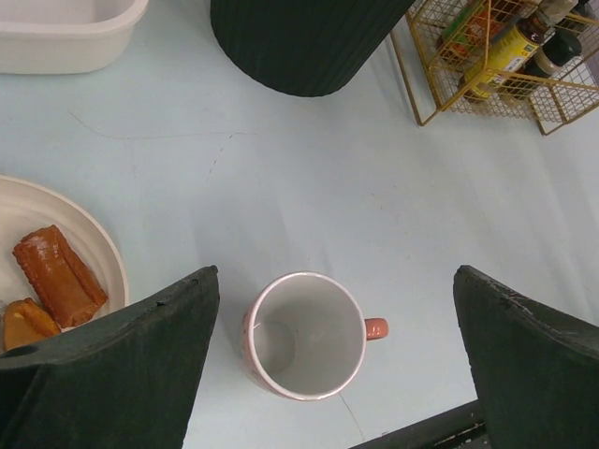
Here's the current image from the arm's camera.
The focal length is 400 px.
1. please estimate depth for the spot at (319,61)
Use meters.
The spot at (319,61) sits about 0.404 m away.
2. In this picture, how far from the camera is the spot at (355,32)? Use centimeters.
Maybe 37.1 cm.
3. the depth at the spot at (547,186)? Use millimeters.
Looks like 557 mm.
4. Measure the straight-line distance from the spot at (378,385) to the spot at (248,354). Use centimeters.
Roughly 17.6 cm in a straight line.
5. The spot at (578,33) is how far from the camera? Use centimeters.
The depth is 47.6 cm.
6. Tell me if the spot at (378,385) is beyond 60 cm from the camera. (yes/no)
No
